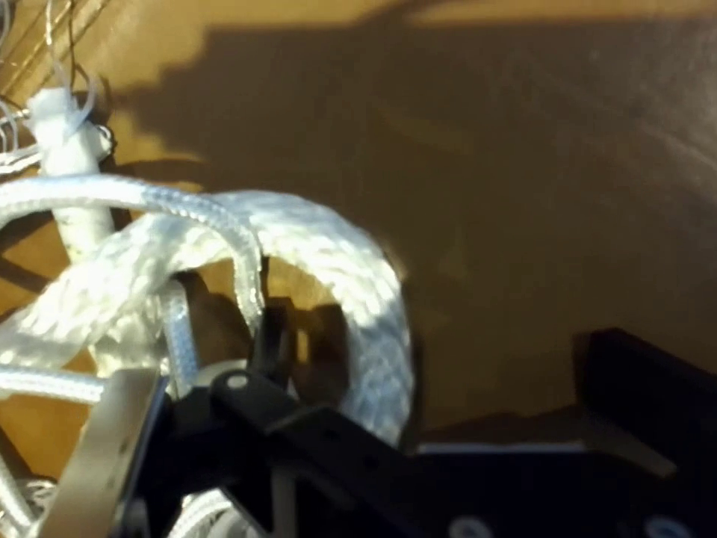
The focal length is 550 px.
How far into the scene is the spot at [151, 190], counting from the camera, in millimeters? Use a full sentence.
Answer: Looking through the camera, the spot at [151, 190] is about 134 mm away.
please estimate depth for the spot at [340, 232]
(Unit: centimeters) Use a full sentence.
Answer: The estimated depth of the spot at [340, 232] from the camera is 14.3 cm.
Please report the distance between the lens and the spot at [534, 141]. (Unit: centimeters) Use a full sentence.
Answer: Along the camera's viewing axis, the spot at [534, 141] is 14.8 cm out.
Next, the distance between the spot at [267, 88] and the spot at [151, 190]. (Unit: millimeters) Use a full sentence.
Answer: The vector from the spot at [267, 88] to the spot at [151, 190] has a length of 41 mm.
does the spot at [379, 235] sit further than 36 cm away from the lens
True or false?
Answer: False.
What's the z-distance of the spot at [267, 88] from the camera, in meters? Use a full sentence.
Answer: From the viewpoint of this photo, the spot at [267, 88] is 0.145 m away.
